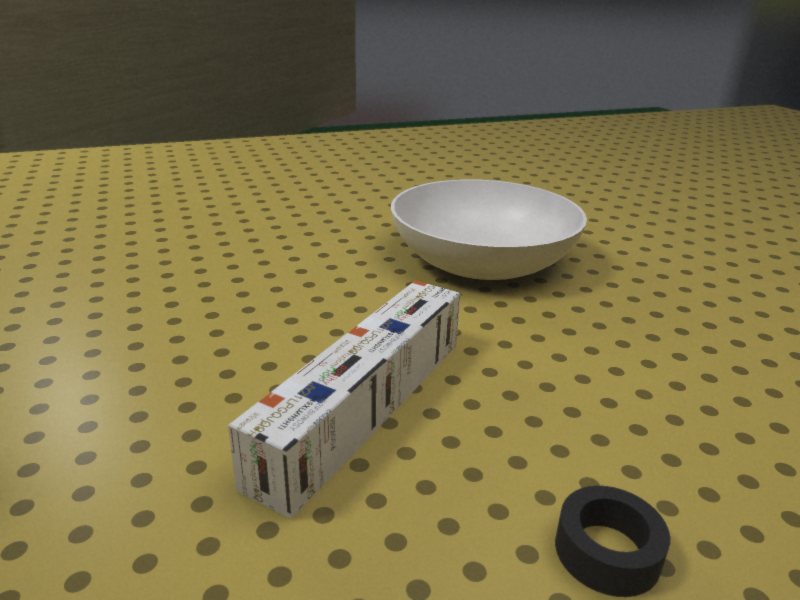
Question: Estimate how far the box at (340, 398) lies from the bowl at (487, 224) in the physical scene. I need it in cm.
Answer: ~36.5 centimeters

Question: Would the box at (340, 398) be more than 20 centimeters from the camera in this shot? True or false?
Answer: True

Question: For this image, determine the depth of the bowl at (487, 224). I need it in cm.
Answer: ~65.2 centimeters

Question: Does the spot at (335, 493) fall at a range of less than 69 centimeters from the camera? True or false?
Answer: True

